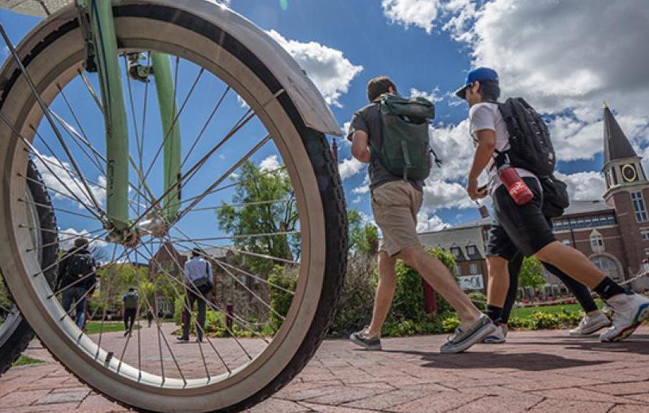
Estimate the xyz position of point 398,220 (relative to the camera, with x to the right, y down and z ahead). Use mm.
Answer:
(523, 98, 3167)

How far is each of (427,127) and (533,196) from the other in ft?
2.96

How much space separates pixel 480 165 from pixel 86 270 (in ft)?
8.53

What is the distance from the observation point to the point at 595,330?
338 cm

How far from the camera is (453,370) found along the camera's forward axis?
2070 millimetres

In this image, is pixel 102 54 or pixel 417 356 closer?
pixel 102 54

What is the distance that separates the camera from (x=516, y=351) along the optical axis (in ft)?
8.85

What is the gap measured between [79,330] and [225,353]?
0.85m

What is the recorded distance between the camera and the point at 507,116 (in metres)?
3.11

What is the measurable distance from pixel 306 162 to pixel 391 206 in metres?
2.14

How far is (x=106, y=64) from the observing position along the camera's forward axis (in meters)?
1.28

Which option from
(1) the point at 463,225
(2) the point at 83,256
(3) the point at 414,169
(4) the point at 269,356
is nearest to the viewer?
(4) the point at 269,356

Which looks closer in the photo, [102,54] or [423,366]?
[102,54]

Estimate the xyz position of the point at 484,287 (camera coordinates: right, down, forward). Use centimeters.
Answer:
(2224, 1120, 6228)

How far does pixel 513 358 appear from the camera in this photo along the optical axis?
93.4 inches

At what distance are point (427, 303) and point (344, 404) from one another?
210 inches

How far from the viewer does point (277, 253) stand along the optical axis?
195cm

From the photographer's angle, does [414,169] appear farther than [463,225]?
No

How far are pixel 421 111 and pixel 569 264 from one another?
54.7 inches

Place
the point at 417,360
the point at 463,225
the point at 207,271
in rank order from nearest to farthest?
the point at 417,360, the point at 207,271, the point at 463,225

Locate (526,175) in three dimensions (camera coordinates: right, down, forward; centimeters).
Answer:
(135, -21, 299)

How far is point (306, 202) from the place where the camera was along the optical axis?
1127mm

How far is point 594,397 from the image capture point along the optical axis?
1.30 metres
